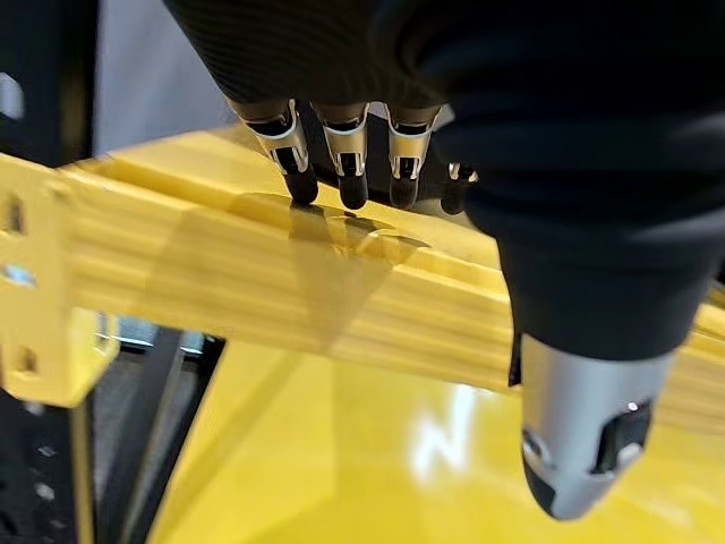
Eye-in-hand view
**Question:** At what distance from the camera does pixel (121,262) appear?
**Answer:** I'd say 11.2cm.

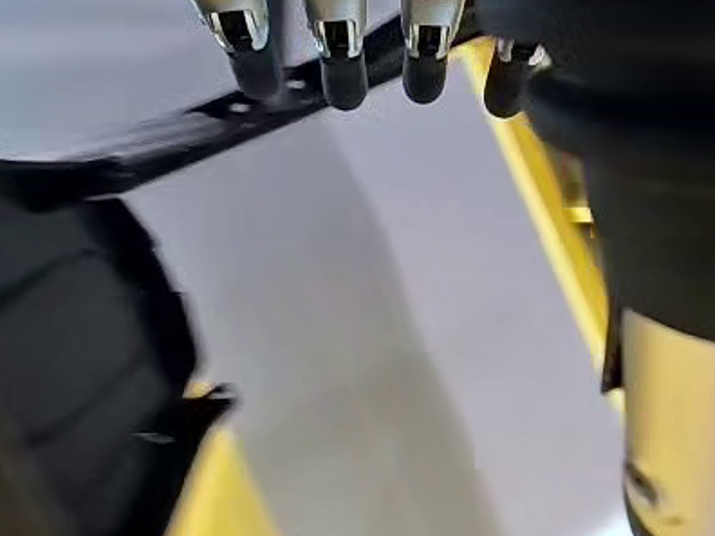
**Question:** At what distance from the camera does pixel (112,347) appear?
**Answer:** I'd say 17.9cm.

